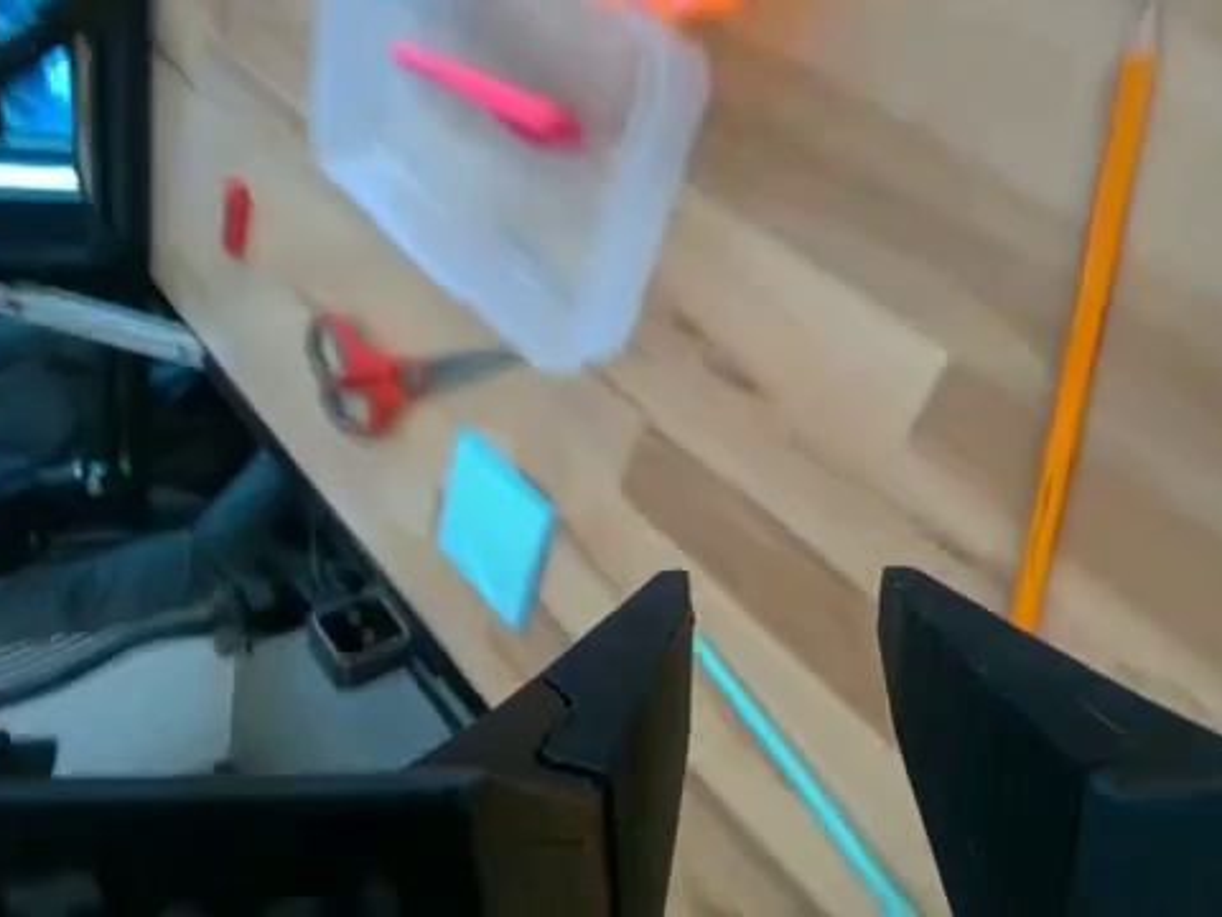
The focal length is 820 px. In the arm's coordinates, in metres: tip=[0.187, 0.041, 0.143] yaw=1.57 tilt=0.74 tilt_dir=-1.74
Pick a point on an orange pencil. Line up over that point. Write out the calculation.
Orange pencil: at (1080, 383)
Where the gripper would land: (1148, 424)
Error right in the image ≈ -0.018 m
Error up in the image ≈ 0.010 m
Image right, in the arm's axes = (cos(yaw), sin(yaw)) = (cos(1.57), sin(1.57)) = (0.001, 1.000)
Image up, in the arm's axes = (-sin(yaw), cos(yaw)) = (-1.000, 0.001)
Move = error right × image right + error up × image up = -0.018 × (0.001, 1.000) + 0.010 × (-1.000, 0.001) = (-0.010, -0.018) m
Goal = tip + move = (0.187, 0.041) + (-0.010, -0.018) = (0.177, 0.023) m
Distance to move = √((-0.010)² + (-0.018)²) = 0.021 m
Lined up to begin with (within 0.02 m)? 0.021 ≥ 0.02, so no
